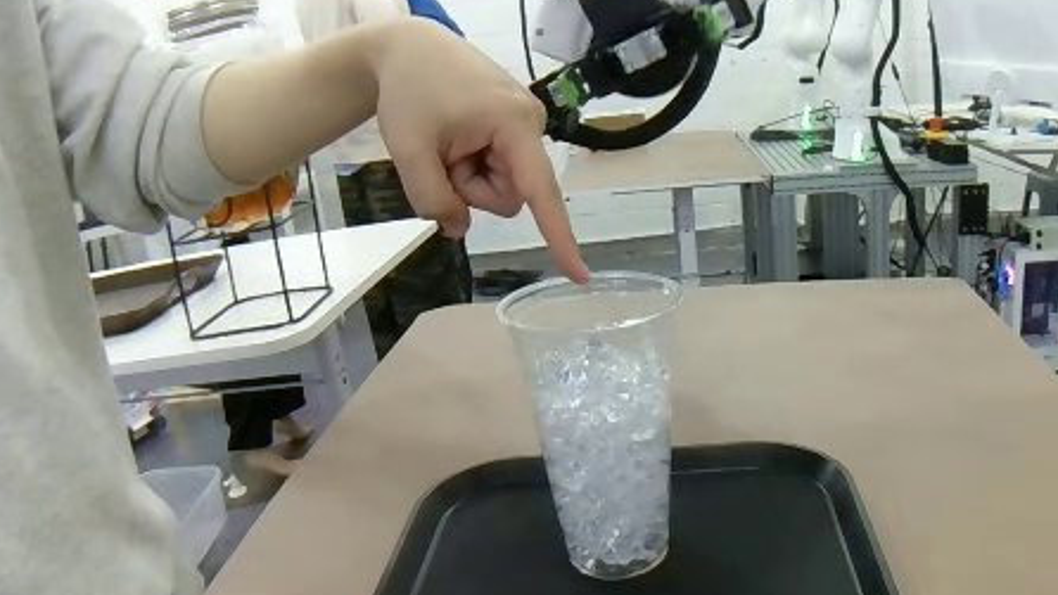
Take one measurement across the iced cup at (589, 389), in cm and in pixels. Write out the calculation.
Real size ≈ 15.7 cm
Opposite edges: (589, 283), (589, 574)
Apparent size = 574 - 283 = 291 px
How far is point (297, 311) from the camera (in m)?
0.945
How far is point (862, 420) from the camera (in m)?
0.603
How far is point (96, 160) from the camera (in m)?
0.461
